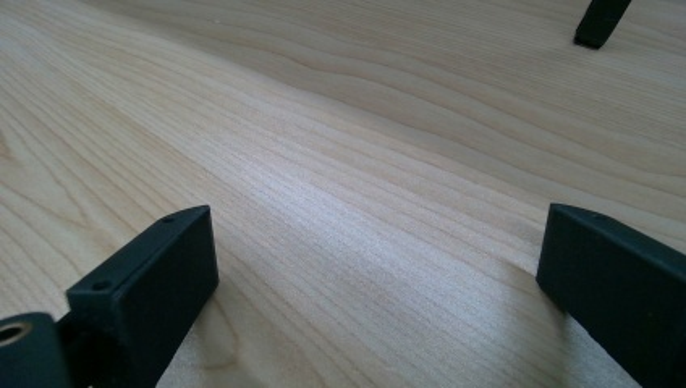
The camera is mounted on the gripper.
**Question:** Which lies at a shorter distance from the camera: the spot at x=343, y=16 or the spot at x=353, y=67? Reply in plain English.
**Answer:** Of the spot at x=343, y=16 and the spot at x=353, y=67, nearest the camera position is the spot at x=353, y=67.

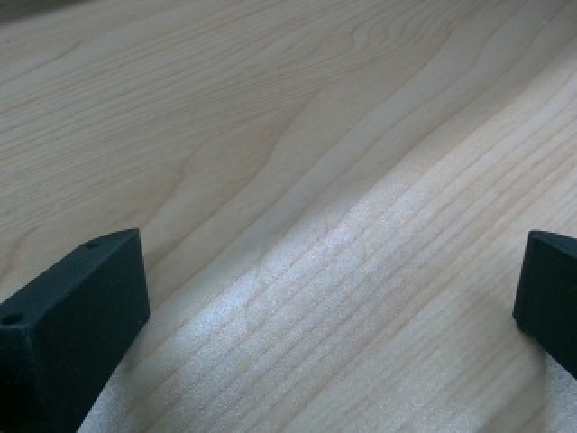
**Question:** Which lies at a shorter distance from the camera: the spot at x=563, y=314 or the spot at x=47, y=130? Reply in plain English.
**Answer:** Of the spot at x=563, y=314 and the spot at x=47, y=130, nearest the camera position is the spot at x=563, y=314.

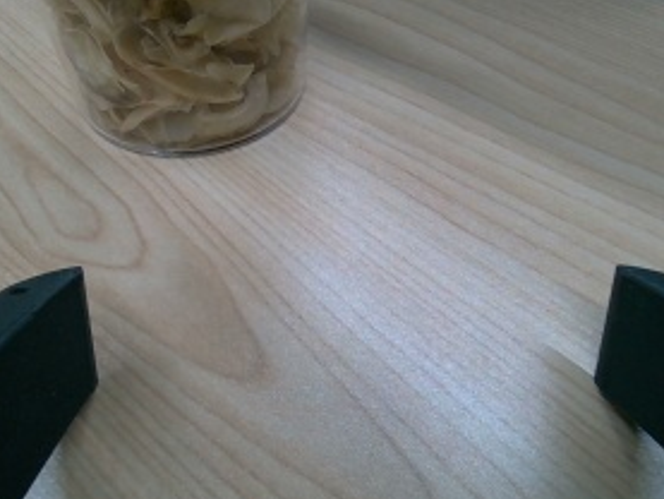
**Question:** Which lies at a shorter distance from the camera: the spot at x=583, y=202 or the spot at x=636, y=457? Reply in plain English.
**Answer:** Of the spot at x=583, y=202 and the spot at x=636, y=457, nearest the camera position is the spot at x=636, y=457.

